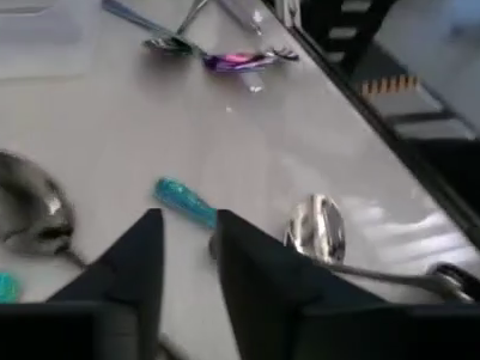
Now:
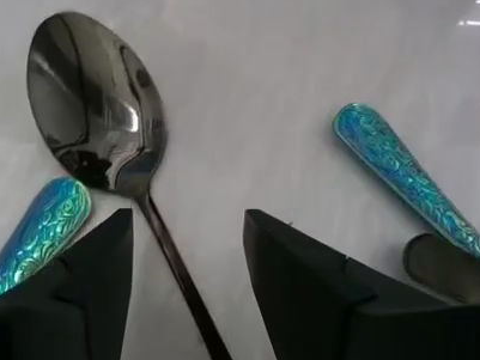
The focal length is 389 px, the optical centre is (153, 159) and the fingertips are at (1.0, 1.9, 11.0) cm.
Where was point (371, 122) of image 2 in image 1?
[177, 185]
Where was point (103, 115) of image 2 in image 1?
[36, 209]
